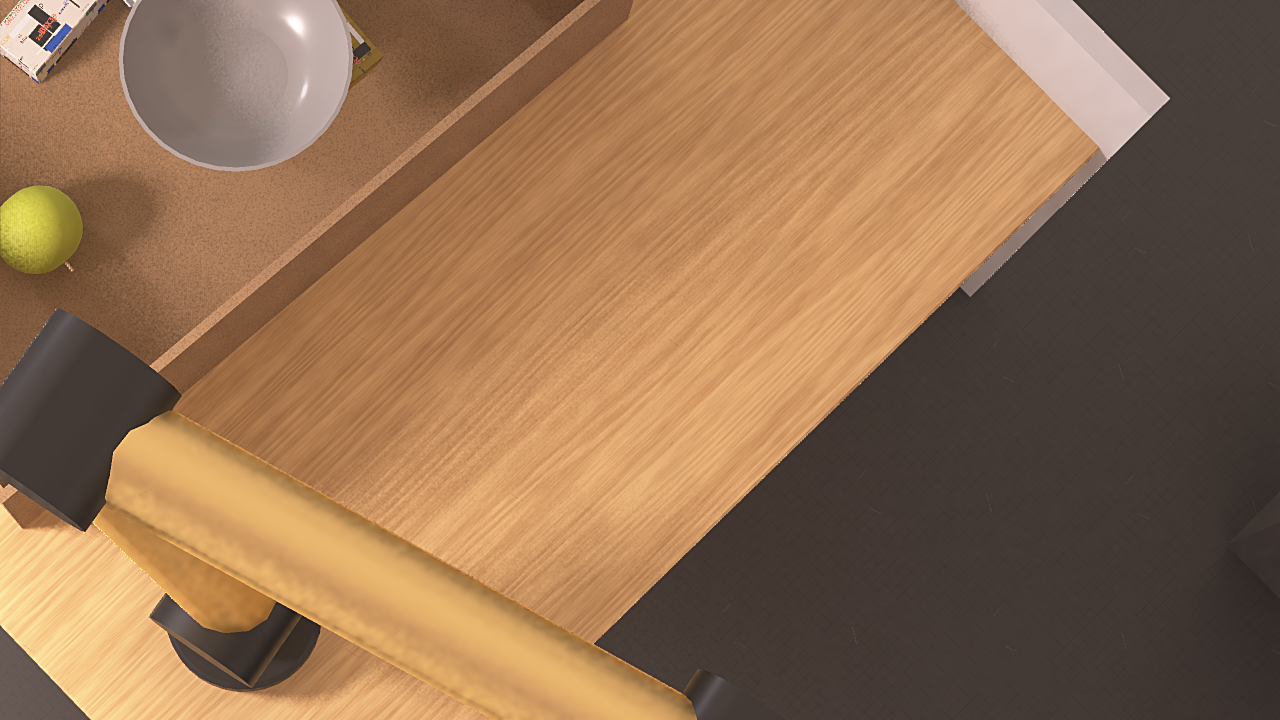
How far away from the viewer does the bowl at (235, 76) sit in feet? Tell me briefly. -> 8.8 feet or so.
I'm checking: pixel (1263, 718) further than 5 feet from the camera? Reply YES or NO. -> YES
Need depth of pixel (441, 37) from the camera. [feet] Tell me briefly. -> I'd estimate 9.3 feet.
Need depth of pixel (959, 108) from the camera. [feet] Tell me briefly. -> 9.3 feet, roughly.
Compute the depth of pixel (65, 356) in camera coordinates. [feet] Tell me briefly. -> It's about 6.8 feet away.
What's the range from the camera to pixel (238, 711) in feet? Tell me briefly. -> Its depth is about 9.0 feet.
